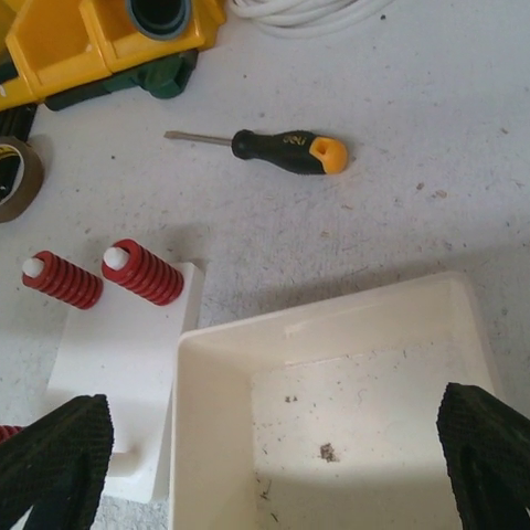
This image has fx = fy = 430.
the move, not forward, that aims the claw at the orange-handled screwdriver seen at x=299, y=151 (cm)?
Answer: 2.0 to the right, 0.8 up
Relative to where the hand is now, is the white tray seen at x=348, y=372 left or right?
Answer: right
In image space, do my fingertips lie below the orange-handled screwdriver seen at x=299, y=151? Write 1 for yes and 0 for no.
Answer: 1
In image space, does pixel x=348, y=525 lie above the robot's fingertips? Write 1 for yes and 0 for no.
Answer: 0
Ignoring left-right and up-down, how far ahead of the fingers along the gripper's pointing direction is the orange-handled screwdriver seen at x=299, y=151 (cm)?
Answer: 23.0
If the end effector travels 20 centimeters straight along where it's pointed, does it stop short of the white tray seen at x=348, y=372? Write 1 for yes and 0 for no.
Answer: 0
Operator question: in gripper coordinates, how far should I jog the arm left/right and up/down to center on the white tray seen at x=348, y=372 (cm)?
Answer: 4.6 to the right, 9.5 down
